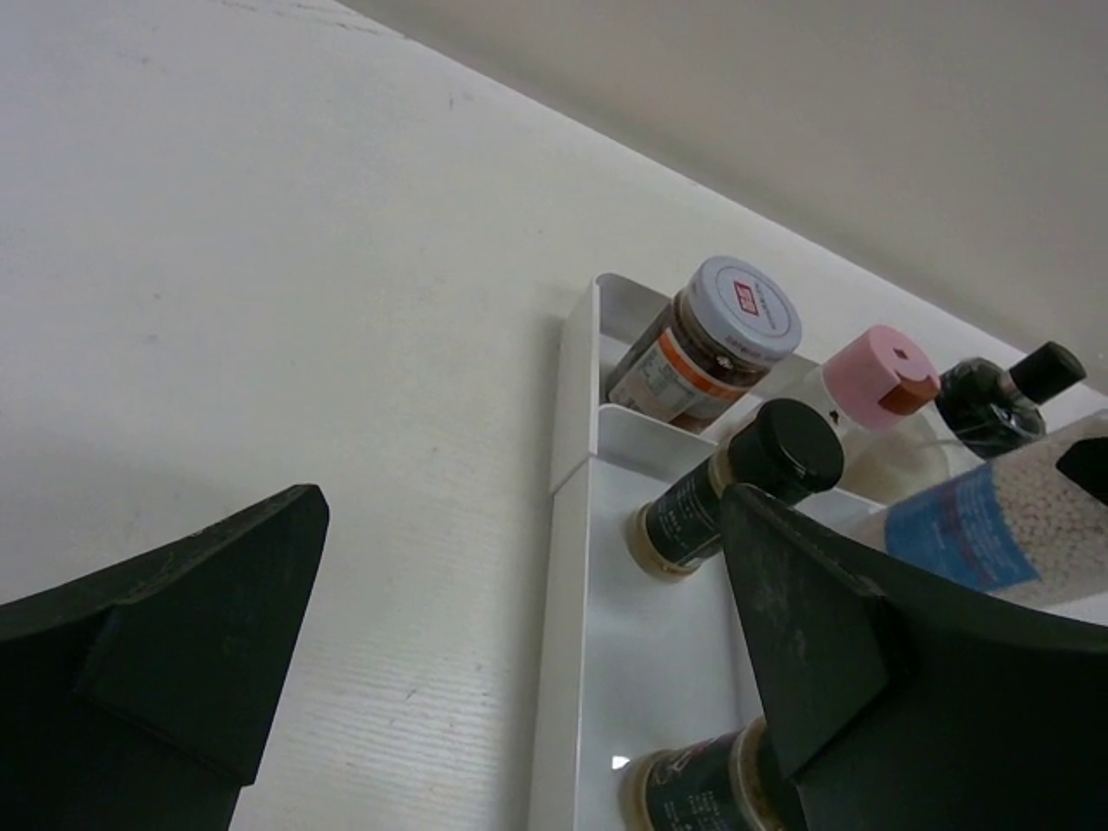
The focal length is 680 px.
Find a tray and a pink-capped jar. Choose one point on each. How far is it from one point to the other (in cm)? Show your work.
Tray: pixel (644, 674), depth ≈ 29.7 cm
Pink-capped jar: pixel (878, 380), depth ≈ 32.7 cm
Offset in the image plane ≈ 17.7 cm
Depth offset = 32.7 - 29.7 = 3.0 cm
Distance = sqrt(offset in the image plane^2 + depth offset^2) = sqrt(17.7^2 + 3.0^2) = 18.0 cm
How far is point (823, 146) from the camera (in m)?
0.596
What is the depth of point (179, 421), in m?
0.271
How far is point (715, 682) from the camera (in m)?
0.310
